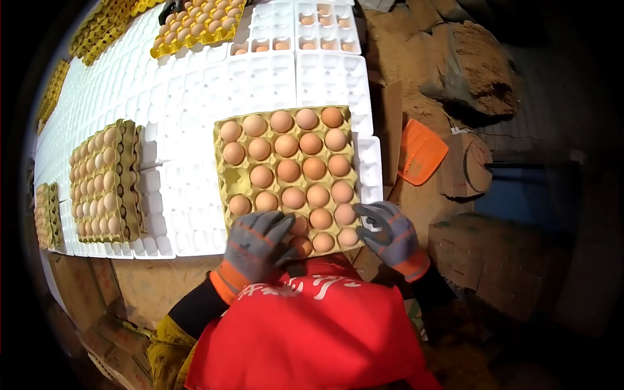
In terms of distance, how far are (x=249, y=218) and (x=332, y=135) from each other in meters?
0.217

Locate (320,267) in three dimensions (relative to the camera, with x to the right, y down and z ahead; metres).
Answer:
(-0.024, 0.131, 0.374)

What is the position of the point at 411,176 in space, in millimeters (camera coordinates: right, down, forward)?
(643, -192, 1537)

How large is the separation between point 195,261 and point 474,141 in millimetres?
2382

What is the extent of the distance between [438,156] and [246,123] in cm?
154.9

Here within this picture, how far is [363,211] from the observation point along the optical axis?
1.081ft

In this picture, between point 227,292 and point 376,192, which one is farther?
point 376,192

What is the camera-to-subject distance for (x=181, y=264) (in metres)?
1.101

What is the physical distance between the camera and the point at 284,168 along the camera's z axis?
359 mm

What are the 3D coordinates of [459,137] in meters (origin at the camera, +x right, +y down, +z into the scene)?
(1.083, -0.536, 1.395)

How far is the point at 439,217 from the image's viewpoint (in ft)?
5.819

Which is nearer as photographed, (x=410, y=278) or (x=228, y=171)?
(x=410, y=278)

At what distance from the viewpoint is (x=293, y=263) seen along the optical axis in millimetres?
359

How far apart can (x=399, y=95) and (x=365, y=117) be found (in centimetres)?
62.7

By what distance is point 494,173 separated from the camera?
1.433 meters

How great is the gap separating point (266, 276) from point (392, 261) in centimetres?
20.5

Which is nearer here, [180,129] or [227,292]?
[227,292]

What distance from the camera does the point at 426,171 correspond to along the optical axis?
152.3 cm

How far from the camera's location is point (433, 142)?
139.1cm

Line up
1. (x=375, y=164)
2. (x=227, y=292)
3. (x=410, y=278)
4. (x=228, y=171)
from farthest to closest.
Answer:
(x=375, y=164) > (x=228, y=171) > (x=410, y=278) > (x=227, y=292)

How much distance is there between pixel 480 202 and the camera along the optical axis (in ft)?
6.129

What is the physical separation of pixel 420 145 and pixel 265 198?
4.636ft

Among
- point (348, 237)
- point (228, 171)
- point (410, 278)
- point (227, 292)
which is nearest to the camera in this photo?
point (227, 292)
